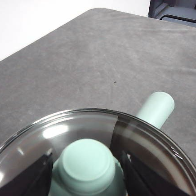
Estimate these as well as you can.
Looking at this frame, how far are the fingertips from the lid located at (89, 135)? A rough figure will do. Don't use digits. seventy-one millimetres
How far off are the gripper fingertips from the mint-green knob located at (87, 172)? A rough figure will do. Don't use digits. twenty millimetres
